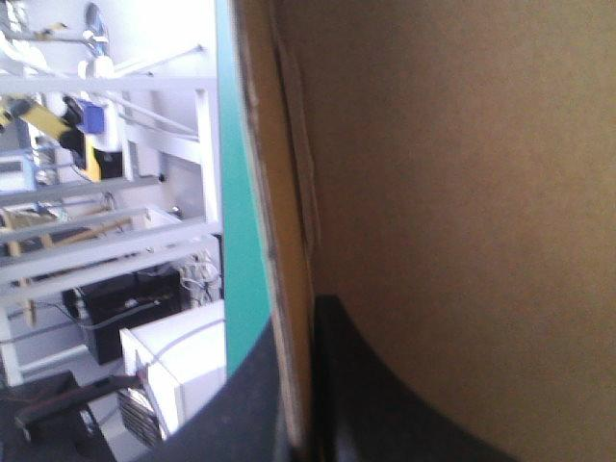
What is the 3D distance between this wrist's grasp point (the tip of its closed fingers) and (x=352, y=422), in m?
0.05

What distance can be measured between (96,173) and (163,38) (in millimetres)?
1378

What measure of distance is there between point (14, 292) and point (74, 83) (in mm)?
708

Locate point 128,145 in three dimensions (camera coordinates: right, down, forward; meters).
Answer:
(-1.085, -0.379, 2.952)

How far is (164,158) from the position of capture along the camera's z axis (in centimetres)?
289.0

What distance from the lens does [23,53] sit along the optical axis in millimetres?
1934

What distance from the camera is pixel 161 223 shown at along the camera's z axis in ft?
9.14

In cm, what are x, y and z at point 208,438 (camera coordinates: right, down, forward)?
(-1.3, 3.1, 6.4)

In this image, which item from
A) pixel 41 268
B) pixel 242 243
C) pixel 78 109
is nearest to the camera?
pixel 242 243

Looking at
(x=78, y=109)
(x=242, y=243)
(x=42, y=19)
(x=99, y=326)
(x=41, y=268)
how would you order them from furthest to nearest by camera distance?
1. (x=42, y=19)
2. (x=78, y=109)
3. (x=99, y=326)
4. (x=41, y=268)
5. (x=242, y=243)

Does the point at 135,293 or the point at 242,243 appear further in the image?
the point at 135,293

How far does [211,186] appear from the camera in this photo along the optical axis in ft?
6.86

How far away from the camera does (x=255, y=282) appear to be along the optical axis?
0.52 metres

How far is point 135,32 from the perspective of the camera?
2811mm

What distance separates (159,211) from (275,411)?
2.93 meters

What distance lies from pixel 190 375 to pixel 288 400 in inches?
62.35

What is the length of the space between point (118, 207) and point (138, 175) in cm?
68.1

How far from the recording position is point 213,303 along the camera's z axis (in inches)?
84.07

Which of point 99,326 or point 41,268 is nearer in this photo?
point 41,268

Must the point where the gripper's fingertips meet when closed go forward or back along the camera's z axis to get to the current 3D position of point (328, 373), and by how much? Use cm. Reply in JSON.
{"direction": "back", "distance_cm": 3.5}

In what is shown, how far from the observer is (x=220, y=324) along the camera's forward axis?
1891 mm

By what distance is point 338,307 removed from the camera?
0.11 m

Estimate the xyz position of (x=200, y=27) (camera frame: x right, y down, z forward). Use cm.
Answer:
(-48.0, -83.4, 221.9)

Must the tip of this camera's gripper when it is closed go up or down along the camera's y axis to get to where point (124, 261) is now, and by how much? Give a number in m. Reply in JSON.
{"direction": "down", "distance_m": 0.191}

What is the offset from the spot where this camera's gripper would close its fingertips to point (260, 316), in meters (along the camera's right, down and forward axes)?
(-0.050, 0.088, 0.402)

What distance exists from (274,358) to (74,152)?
3992 mm

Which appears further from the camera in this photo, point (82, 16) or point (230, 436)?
point (82, 16)
